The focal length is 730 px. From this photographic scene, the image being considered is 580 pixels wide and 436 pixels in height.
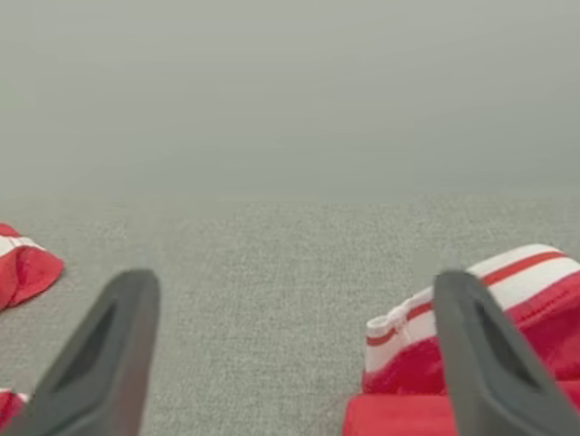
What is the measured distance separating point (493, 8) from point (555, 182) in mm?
189

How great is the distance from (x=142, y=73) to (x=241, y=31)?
0.11 metres

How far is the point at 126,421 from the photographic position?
0.09m

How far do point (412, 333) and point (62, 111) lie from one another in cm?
60.5

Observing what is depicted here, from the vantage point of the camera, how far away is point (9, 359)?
0.998 ft

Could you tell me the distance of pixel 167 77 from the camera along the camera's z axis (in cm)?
72.5

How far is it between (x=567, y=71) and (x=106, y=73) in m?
0.45

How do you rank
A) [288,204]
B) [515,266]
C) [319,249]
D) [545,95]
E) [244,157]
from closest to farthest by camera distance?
1. [515,266]
2. [319,249]
3. [288,204]
4. [545,95]
5. [244,157]

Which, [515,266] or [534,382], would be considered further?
[515,266]

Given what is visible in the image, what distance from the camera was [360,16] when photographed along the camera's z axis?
26.44 inches

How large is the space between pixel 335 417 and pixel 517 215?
18.9cm

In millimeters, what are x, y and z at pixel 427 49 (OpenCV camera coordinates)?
(130, -157, 677)

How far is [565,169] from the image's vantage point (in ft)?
2.34

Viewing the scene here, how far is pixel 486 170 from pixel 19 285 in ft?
1.65

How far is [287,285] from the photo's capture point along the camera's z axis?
339mm

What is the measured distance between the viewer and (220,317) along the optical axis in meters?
0.32

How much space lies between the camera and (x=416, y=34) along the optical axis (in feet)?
2.21

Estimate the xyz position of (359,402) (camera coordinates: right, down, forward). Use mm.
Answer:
(23, 62, 237)

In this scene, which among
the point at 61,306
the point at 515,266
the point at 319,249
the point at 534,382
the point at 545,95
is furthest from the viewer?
the point at 545,95

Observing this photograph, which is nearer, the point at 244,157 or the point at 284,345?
the point at 284,345

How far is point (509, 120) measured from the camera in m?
0.70

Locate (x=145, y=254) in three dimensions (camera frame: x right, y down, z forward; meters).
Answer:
(-0.076, 0.020, 0.384)

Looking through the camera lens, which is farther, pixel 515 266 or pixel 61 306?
pixel 61 306
